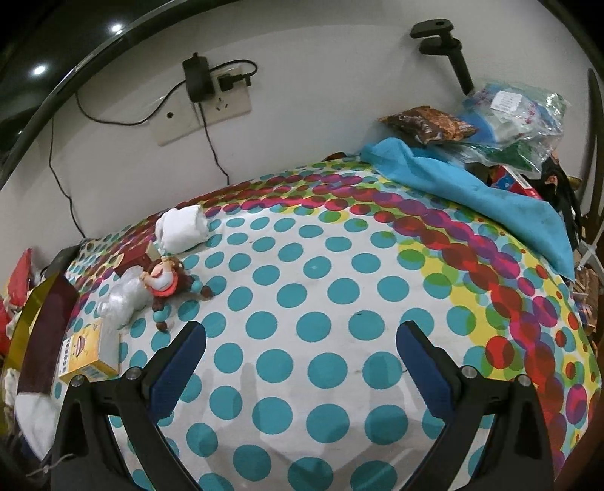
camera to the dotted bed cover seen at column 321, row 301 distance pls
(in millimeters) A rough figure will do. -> 171 mm
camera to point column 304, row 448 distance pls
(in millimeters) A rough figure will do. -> 97 mm
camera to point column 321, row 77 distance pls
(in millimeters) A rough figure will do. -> 287 mm
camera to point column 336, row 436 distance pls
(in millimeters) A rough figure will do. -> 99 mm
